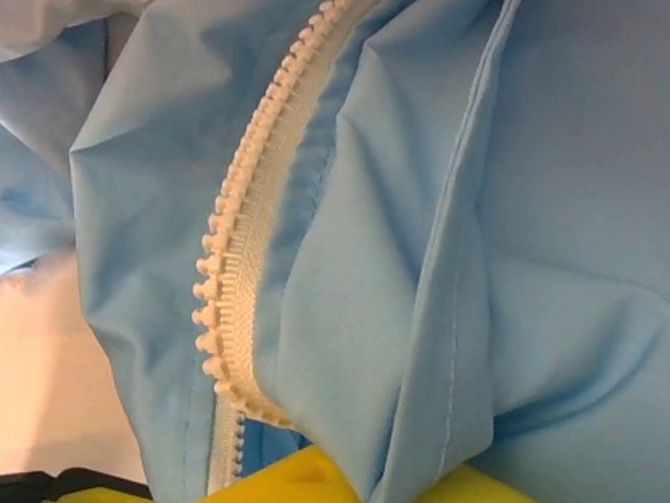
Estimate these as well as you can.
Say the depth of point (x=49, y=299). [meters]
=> 0.366 meters
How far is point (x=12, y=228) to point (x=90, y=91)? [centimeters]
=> 8.9 centimeters
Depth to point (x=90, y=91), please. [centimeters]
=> 32.3 centimeters
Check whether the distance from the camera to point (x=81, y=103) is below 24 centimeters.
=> no
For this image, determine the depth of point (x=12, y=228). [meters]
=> 0.348 meters
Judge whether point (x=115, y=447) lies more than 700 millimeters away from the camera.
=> no
